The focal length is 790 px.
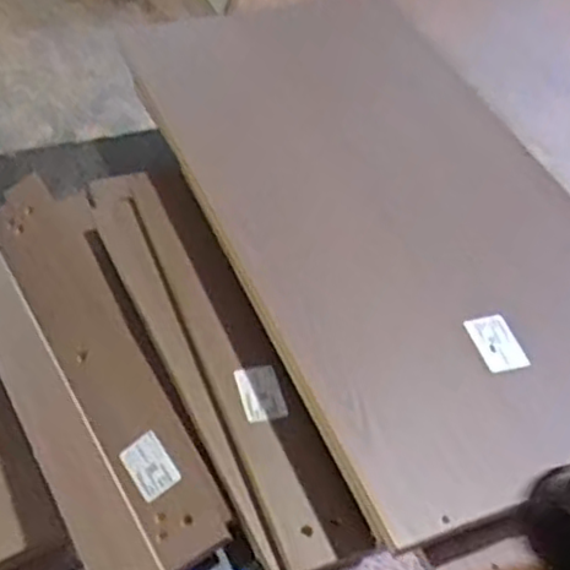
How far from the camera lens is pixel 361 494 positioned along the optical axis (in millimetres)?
626

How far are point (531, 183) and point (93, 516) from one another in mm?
525

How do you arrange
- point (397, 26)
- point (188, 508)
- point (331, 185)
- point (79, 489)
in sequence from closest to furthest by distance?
point (79, 489)
point (188, 508)
point (331, 185)
point (397, 26)

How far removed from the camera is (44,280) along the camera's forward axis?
0.826 meters

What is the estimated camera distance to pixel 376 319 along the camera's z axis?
706mm

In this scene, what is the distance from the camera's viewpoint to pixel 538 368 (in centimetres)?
70.0

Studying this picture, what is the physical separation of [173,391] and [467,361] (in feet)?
0.903

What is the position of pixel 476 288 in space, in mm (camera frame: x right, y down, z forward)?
(177, 4, 745)

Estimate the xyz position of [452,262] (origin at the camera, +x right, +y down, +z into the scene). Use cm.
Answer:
(15.8, -2.0, 75.7)

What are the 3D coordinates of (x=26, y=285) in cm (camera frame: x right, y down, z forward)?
(-26.7, 0.0, 81.1)

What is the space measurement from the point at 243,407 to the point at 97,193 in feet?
1.141

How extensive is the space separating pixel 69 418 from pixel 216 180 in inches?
11.37

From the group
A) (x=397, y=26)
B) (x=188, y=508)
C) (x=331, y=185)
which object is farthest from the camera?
(x=397, y=26)

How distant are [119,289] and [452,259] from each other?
1.131ft

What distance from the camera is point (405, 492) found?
0.610 m

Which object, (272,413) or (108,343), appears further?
(108,343)

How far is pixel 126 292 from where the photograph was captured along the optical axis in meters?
0.829

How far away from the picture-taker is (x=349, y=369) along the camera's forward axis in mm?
669

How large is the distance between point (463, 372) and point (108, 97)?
50.86 inches

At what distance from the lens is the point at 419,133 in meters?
0.819

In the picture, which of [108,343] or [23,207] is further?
[23,207]

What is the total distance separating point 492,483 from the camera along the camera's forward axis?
633 mm
